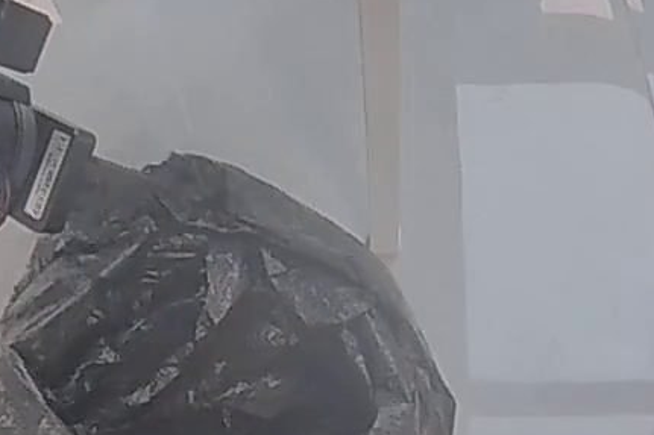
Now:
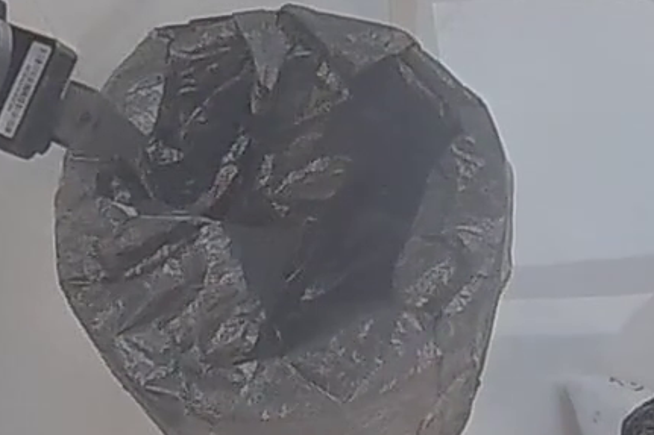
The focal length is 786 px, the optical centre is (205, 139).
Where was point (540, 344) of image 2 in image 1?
out of view
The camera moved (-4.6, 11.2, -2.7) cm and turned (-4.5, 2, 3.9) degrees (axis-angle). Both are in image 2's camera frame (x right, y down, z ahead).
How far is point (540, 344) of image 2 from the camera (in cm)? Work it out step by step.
Same point in image 1: out of view, so can't triangulate
Depth ≈ 55.1 cm
